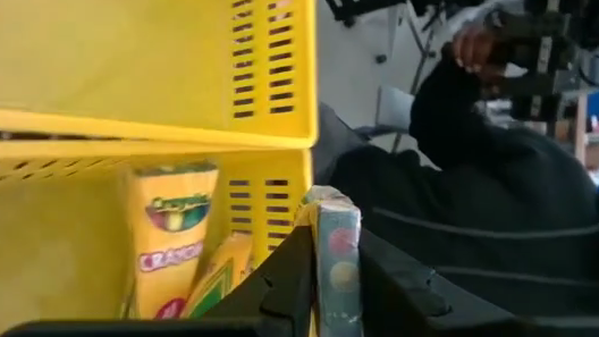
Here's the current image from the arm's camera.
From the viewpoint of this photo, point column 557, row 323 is 34 mm away.
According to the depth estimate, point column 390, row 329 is 72 mm from the camera.
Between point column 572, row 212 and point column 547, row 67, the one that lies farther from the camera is point column 572, row 212.
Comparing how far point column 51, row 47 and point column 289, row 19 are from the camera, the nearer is point column 51, row 47.
